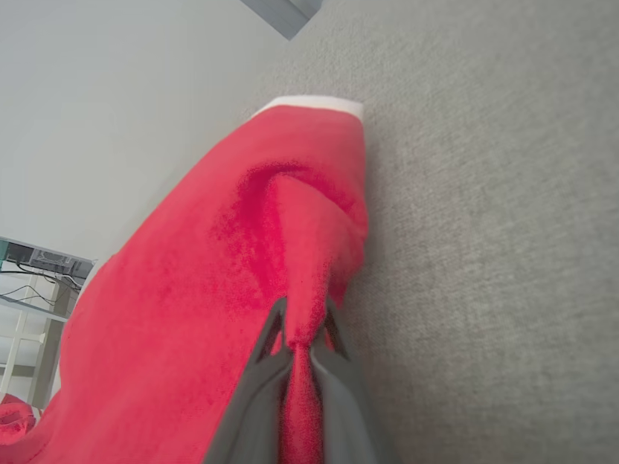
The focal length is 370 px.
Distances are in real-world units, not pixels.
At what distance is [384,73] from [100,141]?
692mm

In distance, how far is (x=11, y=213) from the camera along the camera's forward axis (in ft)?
2.96

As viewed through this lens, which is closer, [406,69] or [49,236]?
[406,69]

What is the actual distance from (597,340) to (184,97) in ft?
2.18

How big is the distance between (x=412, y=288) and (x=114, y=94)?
2.187 feet

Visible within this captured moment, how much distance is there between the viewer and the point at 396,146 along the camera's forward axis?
0.17 meters

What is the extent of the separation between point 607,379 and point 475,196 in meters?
0.06

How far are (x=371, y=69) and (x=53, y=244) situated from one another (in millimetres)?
1137

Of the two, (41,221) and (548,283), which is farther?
(41,221)

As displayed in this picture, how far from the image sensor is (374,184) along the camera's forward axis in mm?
165

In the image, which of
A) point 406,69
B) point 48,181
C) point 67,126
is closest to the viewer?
point 406,69

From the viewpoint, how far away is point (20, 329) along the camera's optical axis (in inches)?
90.12

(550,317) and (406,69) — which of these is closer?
(550,317)

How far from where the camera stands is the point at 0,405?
41.1cm

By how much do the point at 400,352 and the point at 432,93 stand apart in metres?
0.11

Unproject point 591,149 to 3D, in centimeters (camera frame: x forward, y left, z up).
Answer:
(10.6, -8.0, 2.4)

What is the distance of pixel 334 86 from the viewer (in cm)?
23.5

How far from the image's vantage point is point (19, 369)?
2248 mm

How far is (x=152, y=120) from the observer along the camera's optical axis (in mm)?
676

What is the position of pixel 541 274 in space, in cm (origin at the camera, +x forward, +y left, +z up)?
(10.2, -6.4, -1.2)

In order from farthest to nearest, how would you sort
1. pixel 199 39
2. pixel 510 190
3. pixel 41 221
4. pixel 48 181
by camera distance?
pixel 41 221
pixel 48 181
pixel 199 39
pixel 510 190

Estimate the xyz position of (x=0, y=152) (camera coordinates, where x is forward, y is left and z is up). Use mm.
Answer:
(724, 629, 162)

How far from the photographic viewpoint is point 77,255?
1.10 meters
